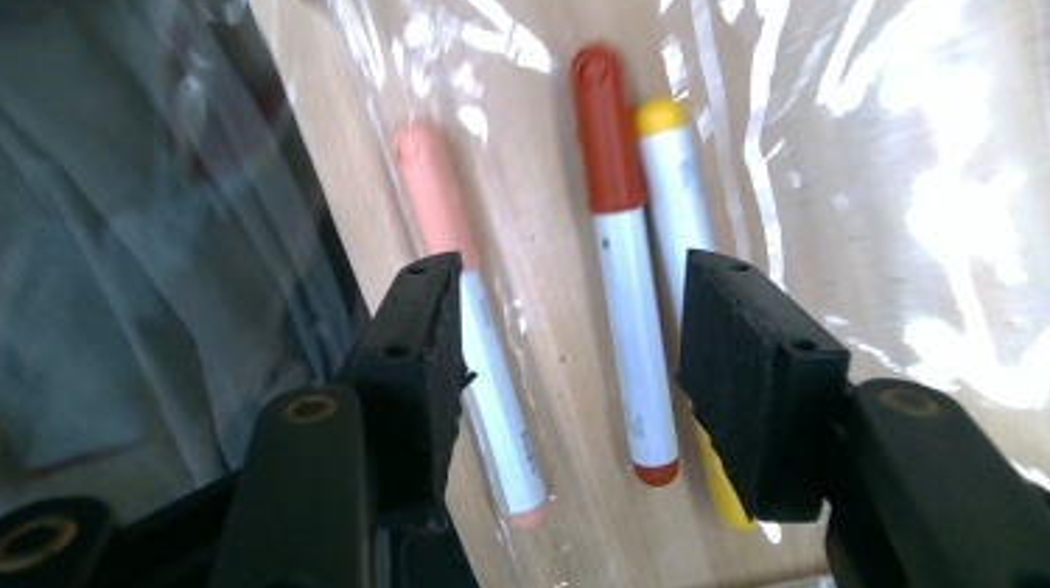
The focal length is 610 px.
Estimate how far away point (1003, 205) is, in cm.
17.9
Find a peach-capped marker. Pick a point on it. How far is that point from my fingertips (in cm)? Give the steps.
Where the fingertips would meet: at (570, 290), depth ~ 11.2 cm
Peach-capped marker: at (418, 147), depth ~ 17.9 cm
Forward = object depth - fingertip depth = 17.9 - 11.2 = 6.7 cm
Right of the fingertips ~ -3.9 cm
Down from the fingertips ~ -3.8 cm
Straight-line distance = sqrt(forward**2 + right**2 + down**2) = sqrt(6.7**2 + (-3.9)**2 + (-3.8)**2) = 8.6 cm
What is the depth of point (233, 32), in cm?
22.9
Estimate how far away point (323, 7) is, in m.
0.184
